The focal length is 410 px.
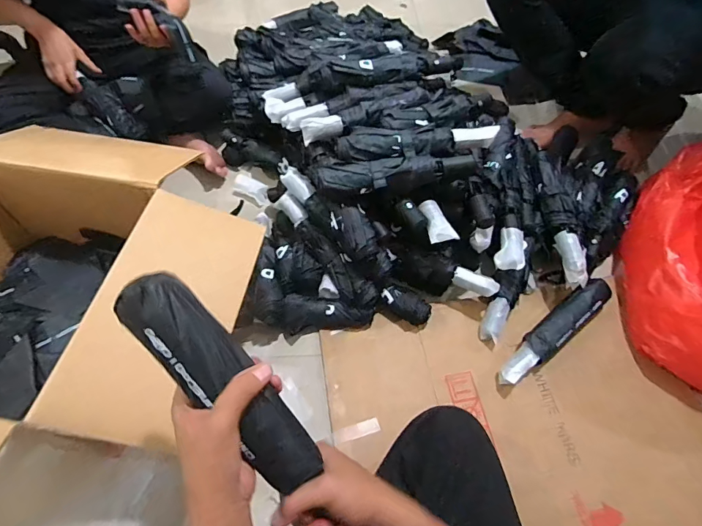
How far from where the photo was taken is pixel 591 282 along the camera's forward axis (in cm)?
78.0

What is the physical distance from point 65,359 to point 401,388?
51.0 cm

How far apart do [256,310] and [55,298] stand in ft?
1.27

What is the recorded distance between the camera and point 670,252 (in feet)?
2.39

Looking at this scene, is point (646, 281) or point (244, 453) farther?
point (646, 281)

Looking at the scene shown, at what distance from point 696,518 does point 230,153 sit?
1127 millimetres

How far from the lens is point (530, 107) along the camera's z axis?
1.09 metres

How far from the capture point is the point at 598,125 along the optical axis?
0.99m

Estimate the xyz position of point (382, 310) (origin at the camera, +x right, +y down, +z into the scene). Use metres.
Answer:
(0.062, 0.092, 0.806)

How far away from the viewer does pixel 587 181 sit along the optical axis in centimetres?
88.5

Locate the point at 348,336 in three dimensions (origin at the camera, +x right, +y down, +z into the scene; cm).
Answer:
(-0.4, 14.0, 78.9)

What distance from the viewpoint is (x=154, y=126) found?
3.080 ft

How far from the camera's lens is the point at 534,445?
682 mm

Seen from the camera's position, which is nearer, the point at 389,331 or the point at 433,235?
the point at 433,235

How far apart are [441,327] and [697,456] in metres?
0.45

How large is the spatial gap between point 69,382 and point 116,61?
2.810 feet

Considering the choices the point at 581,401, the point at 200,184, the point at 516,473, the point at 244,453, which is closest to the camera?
the point at 244,453

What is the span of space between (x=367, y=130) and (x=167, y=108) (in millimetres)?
514

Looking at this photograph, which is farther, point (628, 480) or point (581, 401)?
point (581, 401)

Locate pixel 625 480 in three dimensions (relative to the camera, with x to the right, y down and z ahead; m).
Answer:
(0.436, 0.345, 0.658)

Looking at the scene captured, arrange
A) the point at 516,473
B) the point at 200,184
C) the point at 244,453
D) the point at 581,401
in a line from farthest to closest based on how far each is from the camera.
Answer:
the point at 200,184 > the point at 581,401 > the point at 516,473 > the point at 244,453

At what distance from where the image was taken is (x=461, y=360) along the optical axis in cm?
75.9

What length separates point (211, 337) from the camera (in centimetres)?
34.1
